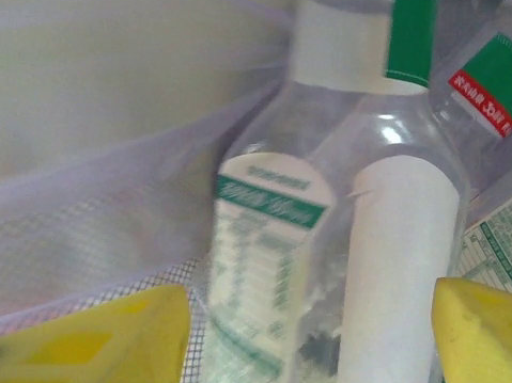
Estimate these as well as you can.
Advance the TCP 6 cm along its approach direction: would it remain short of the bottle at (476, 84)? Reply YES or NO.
YES
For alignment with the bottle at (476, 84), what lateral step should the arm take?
right by 2.7 in
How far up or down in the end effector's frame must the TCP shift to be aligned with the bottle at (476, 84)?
up by 0.8 in
